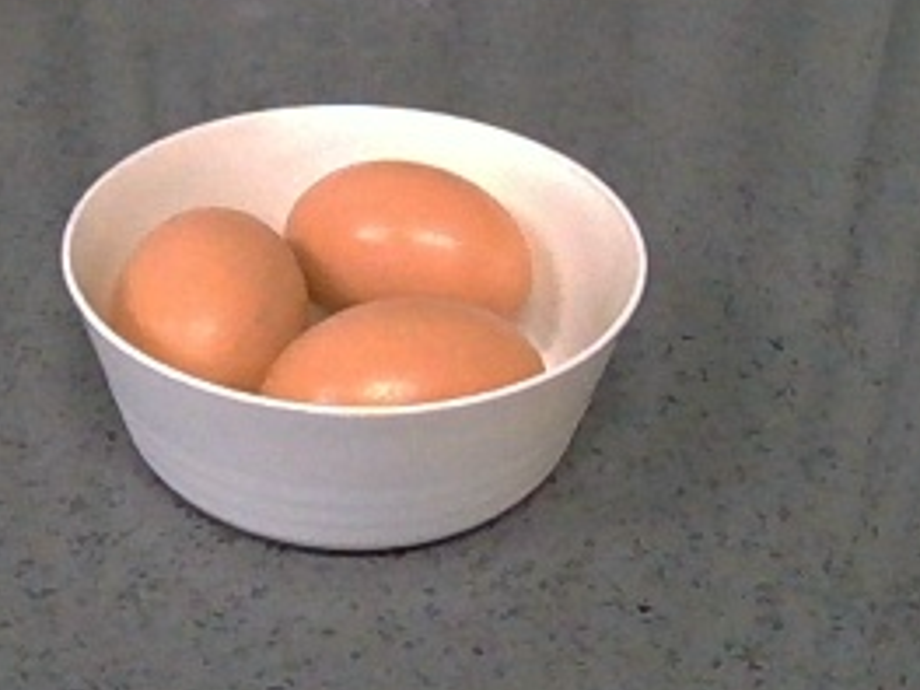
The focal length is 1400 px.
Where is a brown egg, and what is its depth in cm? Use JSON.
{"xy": [414, 348], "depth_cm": 25.8}
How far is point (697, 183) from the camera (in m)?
0.406
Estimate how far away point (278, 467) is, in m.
0.251
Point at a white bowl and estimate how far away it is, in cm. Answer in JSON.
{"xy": [337, 478], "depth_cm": 25.0}
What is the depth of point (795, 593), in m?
0.265
